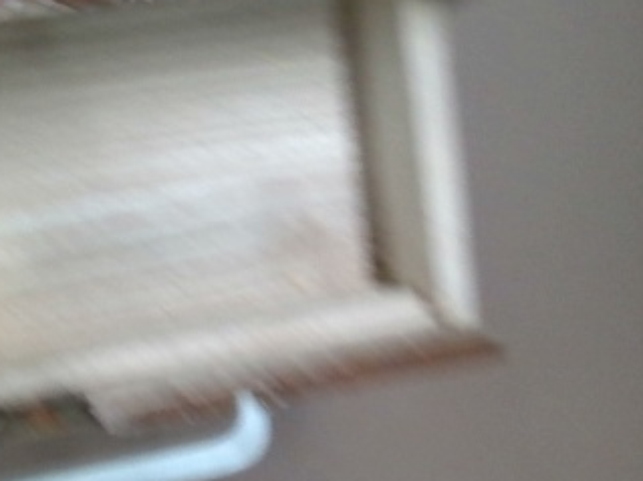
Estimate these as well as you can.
What's the range from the camera to the drawer at pixel <117, 202>, in millimetres? Just the number.
313
